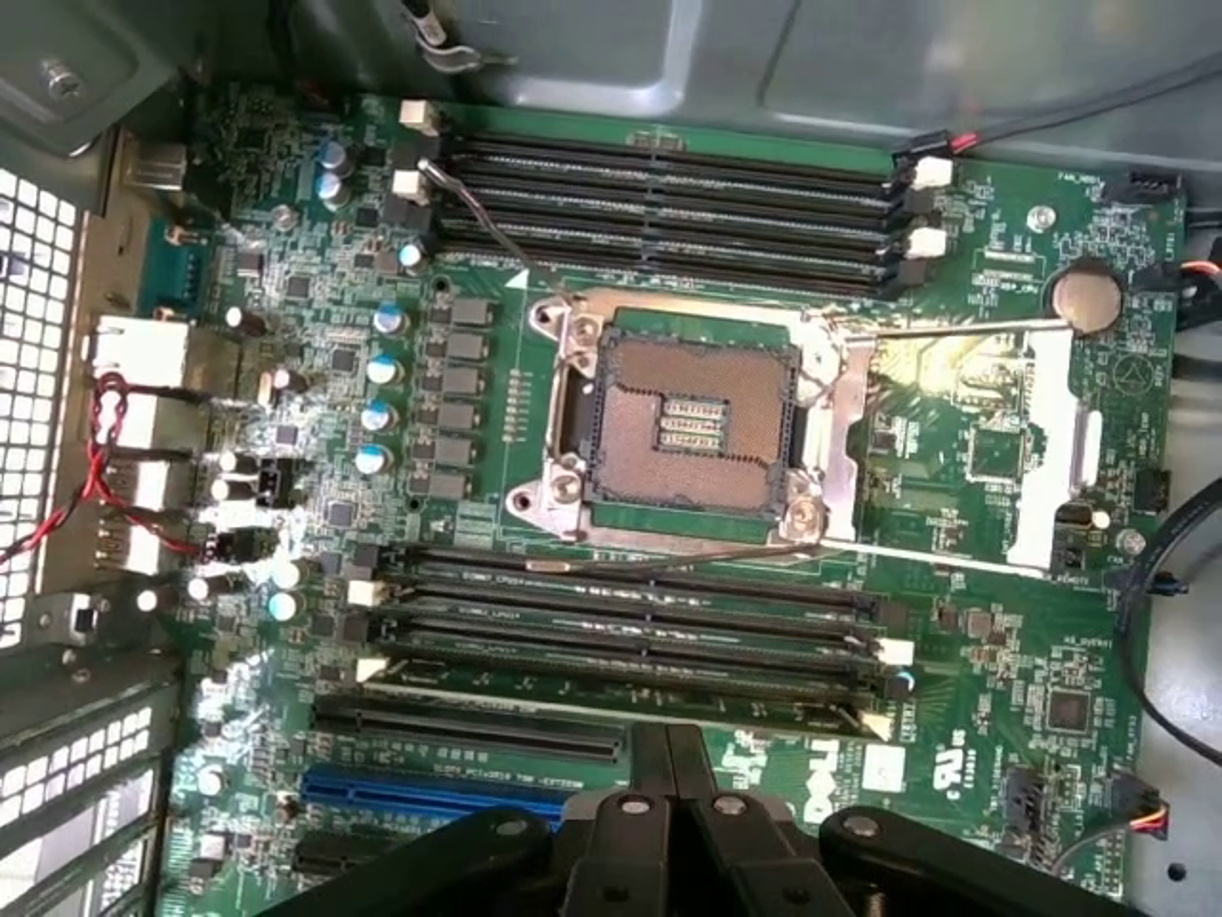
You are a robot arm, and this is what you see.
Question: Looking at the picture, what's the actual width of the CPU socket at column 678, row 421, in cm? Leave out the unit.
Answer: 5.8

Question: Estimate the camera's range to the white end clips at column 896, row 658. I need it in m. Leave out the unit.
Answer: 0.205

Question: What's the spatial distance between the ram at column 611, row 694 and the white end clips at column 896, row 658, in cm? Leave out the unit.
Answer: 7.9

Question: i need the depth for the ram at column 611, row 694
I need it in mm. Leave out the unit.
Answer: 209

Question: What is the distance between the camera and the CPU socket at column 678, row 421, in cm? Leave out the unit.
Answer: 22.5

